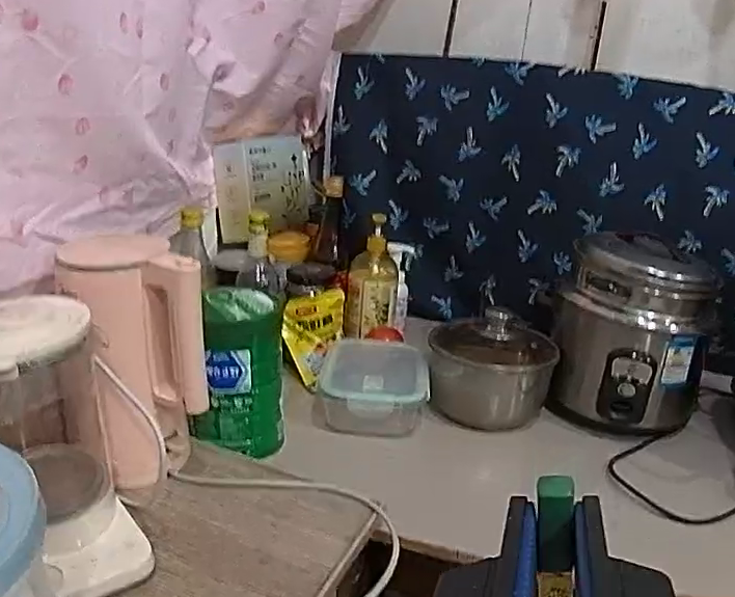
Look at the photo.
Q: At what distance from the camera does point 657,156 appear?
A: Point 657,156 appears at a camera distance of 975 mm.
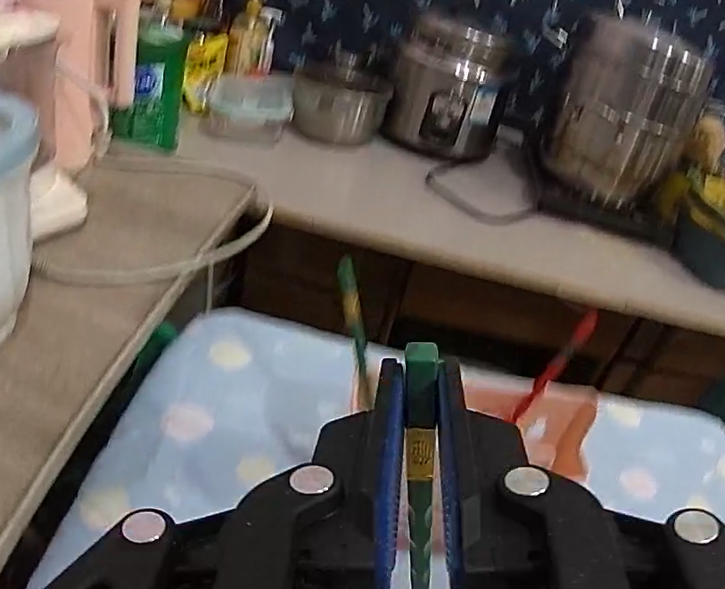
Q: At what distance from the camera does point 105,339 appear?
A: Point 105,339 appears at a camera distance of 453 mm.
